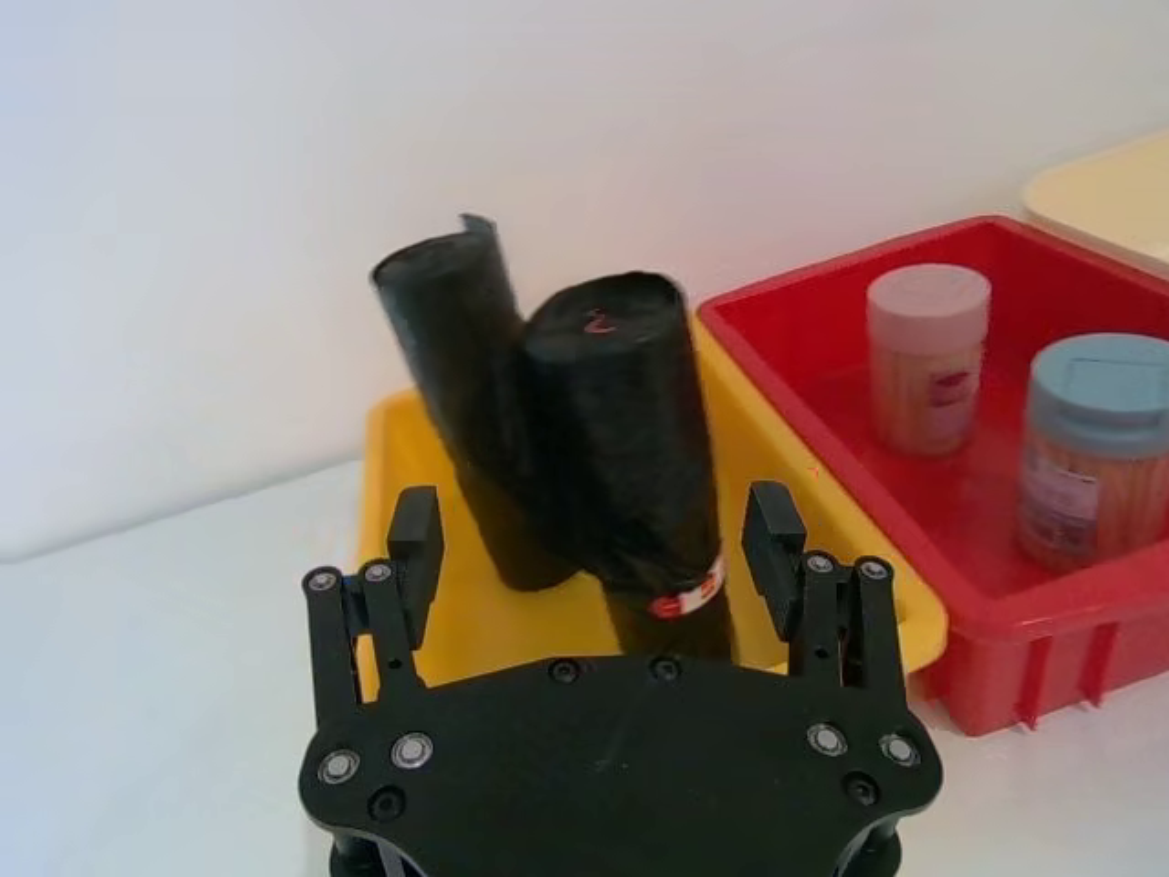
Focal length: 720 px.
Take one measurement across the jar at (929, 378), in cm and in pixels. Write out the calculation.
Real span ≈ 8.9 cm
Opposite edges: (929, 264), (929, 454)
Span in the image = 454 - 264 = 190 px
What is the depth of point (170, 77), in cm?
33.9
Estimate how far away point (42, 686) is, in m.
0.339
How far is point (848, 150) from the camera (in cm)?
43.8
